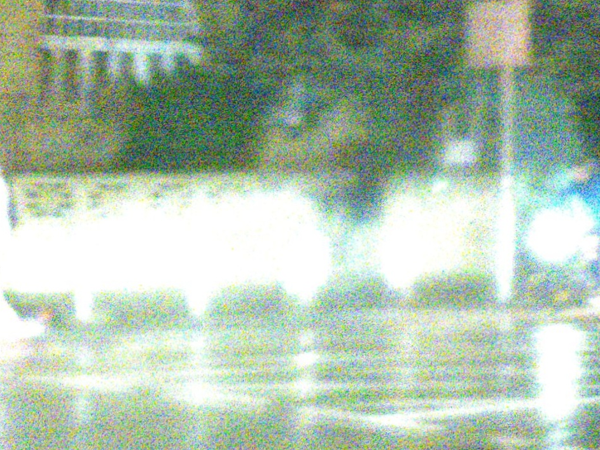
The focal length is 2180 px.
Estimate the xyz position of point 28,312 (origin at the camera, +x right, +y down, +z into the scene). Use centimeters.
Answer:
(-249, 80, 1991)

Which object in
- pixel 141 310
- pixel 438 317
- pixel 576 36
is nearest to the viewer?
pixel 141 310

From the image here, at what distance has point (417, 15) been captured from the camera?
28479 millimetres

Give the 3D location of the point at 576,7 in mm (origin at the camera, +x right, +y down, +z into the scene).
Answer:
(3531, -2758, 28079)

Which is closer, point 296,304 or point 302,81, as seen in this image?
point 296,304

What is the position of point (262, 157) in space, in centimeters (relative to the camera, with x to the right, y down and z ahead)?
(-52, -93, 3054)

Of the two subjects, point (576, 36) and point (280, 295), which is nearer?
point (280, 295)

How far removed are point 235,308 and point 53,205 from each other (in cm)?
320

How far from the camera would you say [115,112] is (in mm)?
27092

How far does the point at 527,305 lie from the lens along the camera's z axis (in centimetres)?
2469

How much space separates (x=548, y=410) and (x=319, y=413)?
4.68 feet

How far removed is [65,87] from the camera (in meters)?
27.1

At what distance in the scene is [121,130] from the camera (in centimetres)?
2715

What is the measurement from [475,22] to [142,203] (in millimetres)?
5225

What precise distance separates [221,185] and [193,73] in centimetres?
495

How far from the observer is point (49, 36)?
97.0ft

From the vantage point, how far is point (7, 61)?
29121 millimetres

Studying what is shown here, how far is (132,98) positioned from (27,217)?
7.31m

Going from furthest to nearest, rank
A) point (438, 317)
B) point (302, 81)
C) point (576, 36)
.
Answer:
point (302, 81) → point (576, 36) → point (438, 317)

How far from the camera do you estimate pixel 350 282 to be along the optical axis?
26.0 meters

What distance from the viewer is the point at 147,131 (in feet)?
97.7

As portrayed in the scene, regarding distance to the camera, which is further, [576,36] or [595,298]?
[576,36]

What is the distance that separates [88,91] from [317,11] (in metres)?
3.95
